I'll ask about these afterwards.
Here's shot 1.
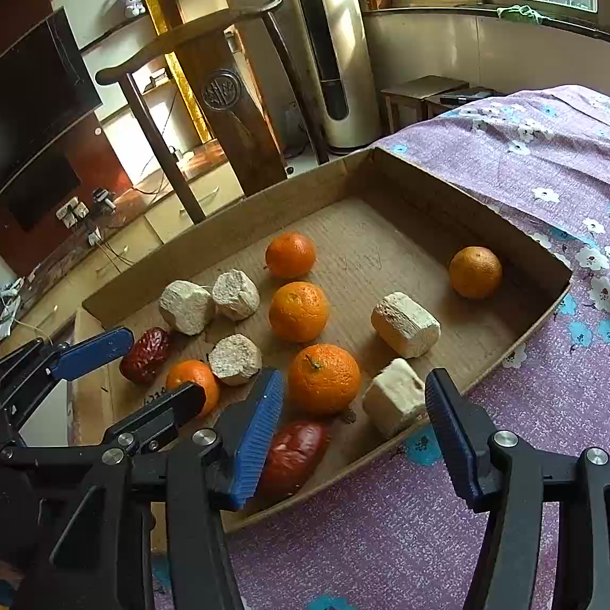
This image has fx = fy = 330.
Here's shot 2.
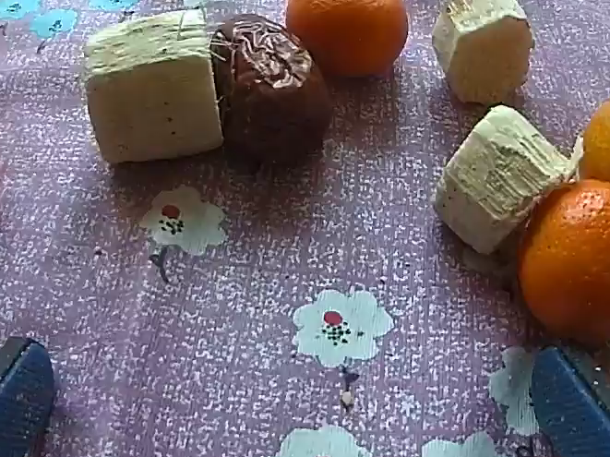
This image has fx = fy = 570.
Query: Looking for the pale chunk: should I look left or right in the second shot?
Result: left
